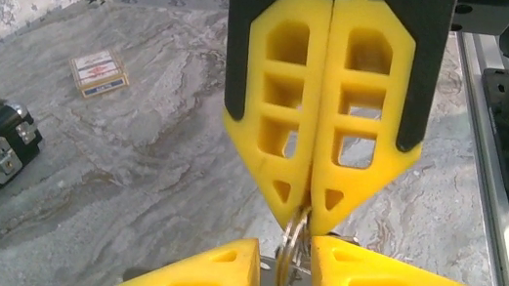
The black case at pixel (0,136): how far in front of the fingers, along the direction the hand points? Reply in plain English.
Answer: Along the gripper's pointing direction, the black case lies ahead of the fingertips by 9.4 inches.
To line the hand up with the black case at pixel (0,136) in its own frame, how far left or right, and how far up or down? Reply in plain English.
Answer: To center the black case at pixel (0,136) on the tool axis, the gripper moves 10.3 inches to the left and 3.9 inches down.
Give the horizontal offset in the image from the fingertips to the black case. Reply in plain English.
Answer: The left/right gap between the gripper fingers and the black case measures 10.3 inches to the left.
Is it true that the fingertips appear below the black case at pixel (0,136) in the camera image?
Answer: Yes.
